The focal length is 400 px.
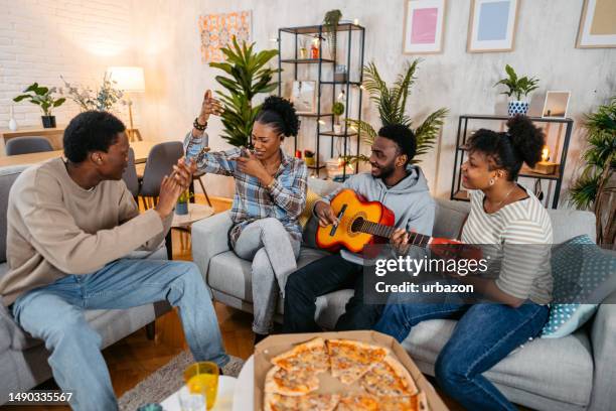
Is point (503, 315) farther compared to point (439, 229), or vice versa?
point (439, 229)

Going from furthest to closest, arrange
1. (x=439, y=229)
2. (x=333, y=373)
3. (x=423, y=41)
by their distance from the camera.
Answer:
(x=423, y=41) > (x=439, y=229) > (x=333, y=373)

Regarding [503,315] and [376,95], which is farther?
[376,95]

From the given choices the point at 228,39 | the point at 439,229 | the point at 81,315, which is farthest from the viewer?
the point at 228,39

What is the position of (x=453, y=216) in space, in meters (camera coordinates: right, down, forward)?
(0.72, 0.05, 1.97)

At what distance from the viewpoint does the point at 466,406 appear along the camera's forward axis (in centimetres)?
139

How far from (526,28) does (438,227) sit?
180 centimetres

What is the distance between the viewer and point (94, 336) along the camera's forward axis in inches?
50.7

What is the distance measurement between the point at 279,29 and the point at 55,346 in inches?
118

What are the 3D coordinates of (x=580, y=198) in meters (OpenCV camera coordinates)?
(1.83, -0.04, 2.68)

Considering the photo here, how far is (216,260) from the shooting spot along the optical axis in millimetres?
2039

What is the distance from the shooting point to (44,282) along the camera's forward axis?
139 cm

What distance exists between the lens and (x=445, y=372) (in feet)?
4.49

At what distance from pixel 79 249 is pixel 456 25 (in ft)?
9.71

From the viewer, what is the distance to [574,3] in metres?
2.66

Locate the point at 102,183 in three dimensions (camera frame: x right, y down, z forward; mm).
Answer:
(-806, -85, 1564)

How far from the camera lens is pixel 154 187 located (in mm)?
3186

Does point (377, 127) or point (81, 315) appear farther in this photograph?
point (377, 127)

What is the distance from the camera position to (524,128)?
1.42 m

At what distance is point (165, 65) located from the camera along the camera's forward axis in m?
4.66

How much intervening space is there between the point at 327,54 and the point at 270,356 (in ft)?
10.0

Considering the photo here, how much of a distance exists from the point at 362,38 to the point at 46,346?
10.3 ft

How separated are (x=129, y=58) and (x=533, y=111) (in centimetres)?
439
